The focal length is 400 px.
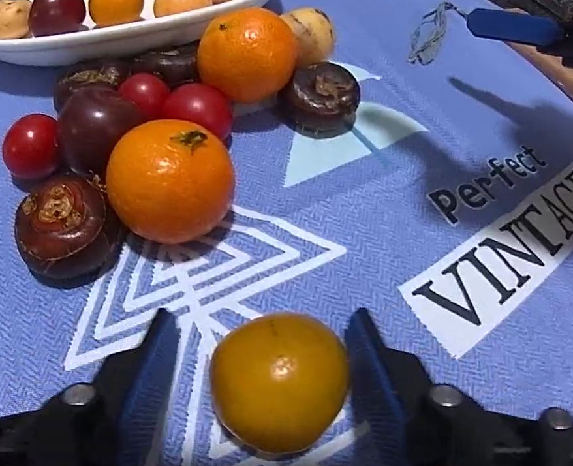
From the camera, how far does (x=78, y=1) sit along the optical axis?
203mm

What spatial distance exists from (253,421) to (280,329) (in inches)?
0.95

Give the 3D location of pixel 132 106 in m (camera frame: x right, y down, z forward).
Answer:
(-0.061, -0.050, 0.146)

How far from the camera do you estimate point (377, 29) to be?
27.9cm

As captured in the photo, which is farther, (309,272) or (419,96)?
(419,96)

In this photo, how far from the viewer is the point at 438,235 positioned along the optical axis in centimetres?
16.0

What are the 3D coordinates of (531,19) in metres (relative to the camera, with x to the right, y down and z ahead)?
(0.142, -0.118, 0.173)

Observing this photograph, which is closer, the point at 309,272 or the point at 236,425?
the point at 236,425

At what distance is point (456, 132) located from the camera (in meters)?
0.204

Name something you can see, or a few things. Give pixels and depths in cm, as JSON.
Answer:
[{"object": "yellow-orange fruit", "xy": [279, 382], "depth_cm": 8.9}]

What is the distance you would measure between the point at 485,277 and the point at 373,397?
0.274 feet

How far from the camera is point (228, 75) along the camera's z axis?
0.529ft

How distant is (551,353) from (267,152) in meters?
0.151

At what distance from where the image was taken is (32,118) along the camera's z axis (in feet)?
0.467

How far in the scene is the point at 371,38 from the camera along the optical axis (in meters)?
0.265

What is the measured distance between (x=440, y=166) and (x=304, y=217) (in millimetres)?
78

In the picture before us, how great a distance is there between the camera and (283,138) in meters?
0.188

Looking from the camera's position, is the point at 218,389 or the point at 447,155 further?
the point at 447,155
